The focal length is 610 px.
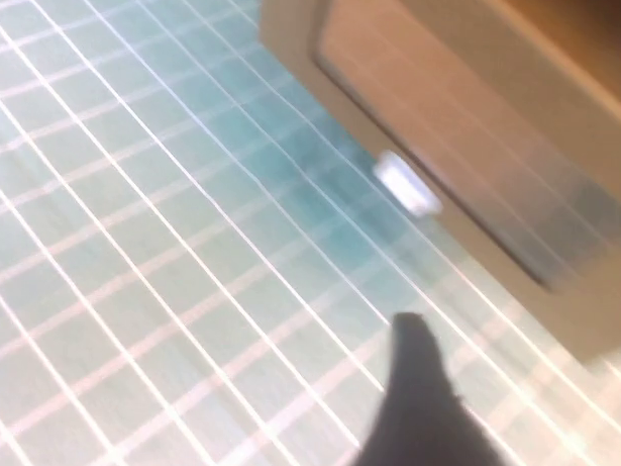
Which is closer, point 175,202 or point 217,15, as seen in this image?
point 175,202

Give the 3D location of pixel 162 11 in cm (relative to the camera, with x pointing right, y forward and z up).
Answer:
(-13.8, 57.0, 20.5)

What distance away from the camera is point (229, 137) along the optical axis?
50.8cm

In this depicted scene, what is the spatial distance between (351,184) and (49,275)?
24.3cm

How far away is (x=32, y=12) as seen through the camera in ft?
1.75

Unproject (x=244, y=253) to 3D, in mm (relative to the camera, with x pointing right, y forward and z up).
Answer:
(-49, 453, -15)

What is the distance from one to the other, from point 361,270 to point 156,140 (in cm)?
19.5

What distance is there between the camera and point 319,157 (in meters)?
0.52

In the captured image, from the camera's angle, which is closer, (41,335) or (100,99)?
(41,335)

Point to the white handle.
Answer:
(405,184)

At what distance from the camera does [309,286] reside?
45.0cm

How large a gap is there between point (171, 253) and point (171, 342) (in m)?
0.07

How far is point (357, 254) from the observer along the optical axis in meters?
0.47

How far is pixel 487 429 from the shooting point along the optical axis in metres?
0.42

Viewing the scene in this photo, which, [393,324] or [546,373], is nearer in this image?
[393,324]

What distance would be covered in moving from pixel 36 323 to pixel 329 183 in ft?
0.80

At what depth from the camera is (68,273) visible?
1.360 ft

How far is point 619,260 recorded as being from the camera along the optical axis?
26.2 cm
